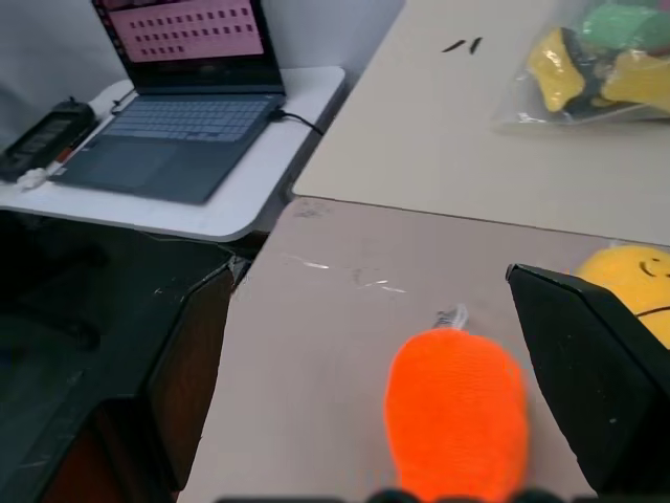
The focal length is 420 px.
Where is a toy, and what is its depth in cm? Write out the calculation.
Position in the image: (455, 428)
Edges: (385, 415), (526, 415)
Apparent size = 526 - 385 = 141 px
True size ≈ 6.5 cm
Distance from the camera = focal length × true size / apparent size = 420 × 6.5 / 141 = 19.4 cm
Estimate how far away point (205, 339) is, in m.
0.08
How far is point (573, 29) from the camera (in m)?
0.33
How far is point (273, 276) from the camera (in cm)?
32.4
